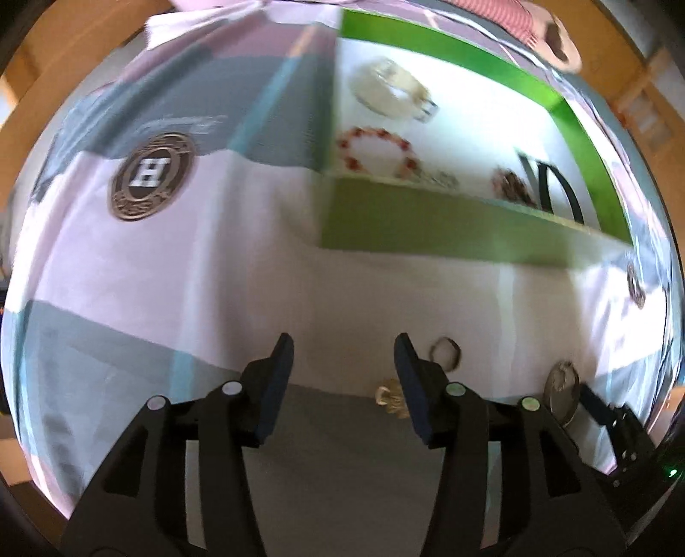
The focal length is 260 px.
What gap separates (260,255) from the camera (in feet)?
0.481

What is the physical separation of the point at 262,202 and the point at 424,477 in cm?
20.3

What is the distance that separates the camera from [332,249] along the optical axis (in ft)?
0.504

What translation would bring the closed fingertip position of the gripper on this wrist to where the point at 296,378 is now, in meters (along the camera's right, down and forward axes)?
(-0.024, 0.022, 0.001)

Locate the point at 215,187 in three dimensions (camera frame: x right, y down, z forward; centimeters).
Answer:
(-8.3, -5.6, 15.3)

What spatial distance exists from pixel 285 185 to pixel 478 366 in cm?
17.3

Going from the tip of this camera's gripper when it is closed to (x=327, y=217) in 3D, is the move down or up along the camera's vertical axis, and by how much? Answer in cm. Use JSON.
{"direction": "up", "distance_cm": 5.9}

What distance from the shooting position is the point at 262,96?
18.3 cm

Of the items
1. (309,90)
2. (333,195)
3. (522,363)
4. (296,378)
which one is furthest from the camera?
(309,90)

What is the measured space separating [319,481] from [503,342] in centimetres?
15.0

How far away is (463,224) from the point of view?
0.115 metres

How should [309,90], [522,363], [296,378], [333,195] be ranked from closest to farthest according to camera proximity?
[333,195], [296,378], [522,363], [309,90]

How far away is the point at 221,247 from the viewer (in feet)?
0.469

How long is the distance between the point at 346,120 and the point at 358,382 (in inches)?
7.39

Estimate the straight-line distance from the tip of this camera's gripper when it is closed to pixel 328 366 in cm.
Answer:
1.8

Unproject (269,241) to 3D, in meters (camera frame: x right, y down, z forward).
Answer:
(-0.042, -0.018, 0.150)

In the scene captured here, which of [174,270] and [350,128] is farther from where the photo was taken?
[350,128]

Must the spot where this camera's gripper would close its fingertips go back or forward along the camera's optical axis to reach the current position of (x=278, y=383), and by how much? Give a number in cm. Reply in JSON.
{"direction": "back", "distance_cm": 4.3}

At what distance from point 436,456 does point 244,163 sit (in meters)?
0.231

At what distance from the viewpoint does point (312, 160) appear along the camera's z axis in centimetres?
17.0

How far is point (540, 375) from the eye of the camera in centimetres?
15.3

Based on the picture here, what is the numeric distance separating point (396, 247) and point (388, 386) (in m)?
0.078

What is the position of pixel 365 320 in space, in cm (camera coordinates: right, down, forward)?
(1.3, 2.7, 14.6)

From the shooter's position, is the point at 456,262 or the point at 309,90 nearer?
the point at 456,262

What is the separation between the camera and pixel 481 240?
132 millimetres

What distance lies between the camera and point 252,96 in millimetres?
182
